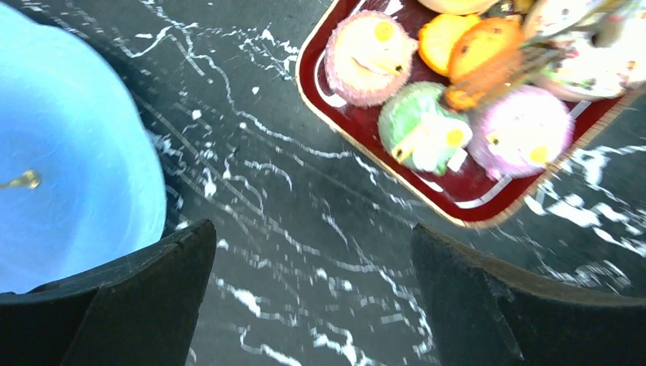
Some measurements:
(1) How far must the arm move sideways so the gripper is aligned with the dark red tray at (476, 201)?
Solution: Right 112 mm.
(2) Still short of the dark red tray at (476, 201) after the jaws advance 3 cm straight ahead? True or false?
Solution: True.
